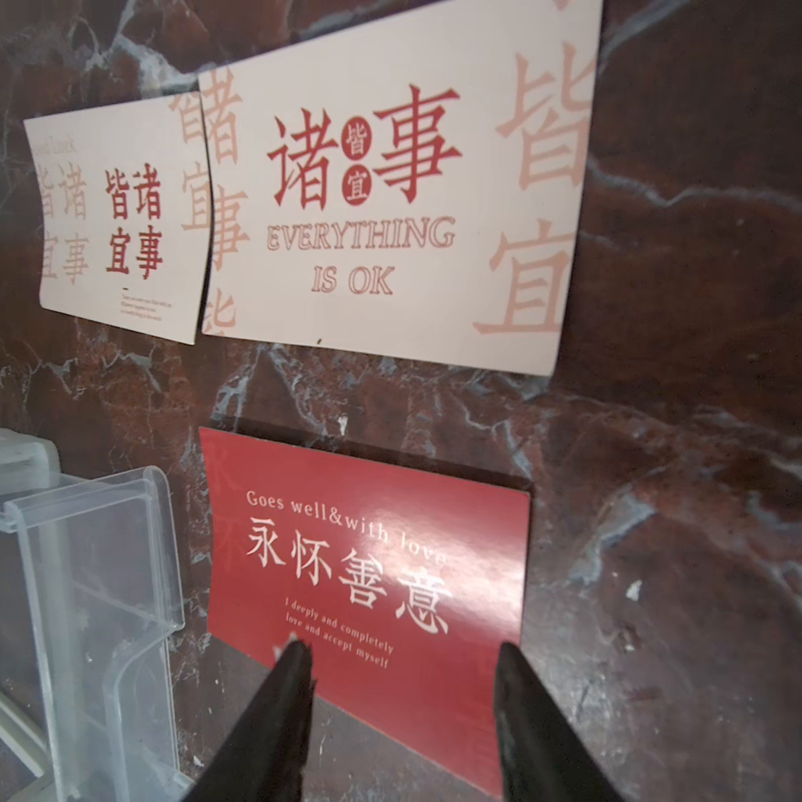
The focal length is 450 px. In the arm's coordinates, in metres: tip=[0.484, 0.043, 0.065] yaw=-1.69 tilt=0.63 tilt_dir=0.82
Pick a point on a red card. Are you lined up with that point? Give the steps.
Red card: pixel (365, 555)
Where the gripper would land if lowered vertically: (488, 559)
Gap right in the picture ≈ -0.047 m
Gap up in the picture ≈ -0.009 m
Picture right, in the arm's axes = (cos(yaw), sin(yaw)) = (cos(-1.69), sin(-1.69)) = (-0.119, -0.993)
Picture up, in the arm's axes = (-sin(yaw), cos(yaw)) = (0.993, -0.119)
Move = gap right * picture right + gap up * picture up = -0.047 * (-0.119, -0.993) + (-0.009) * (0.993, -0.119) = (-0.003, 0.048) m
Goal = tip + move = (0.484, 0.043) + (-0.003, 0.048) = (0.481, 0.091) m
Distance to move = sqrt((-0.003)^2 + 0.048^2) = 0.048 m
Lined up (within 0.02 m)? 0.048 >= 0.02, so no
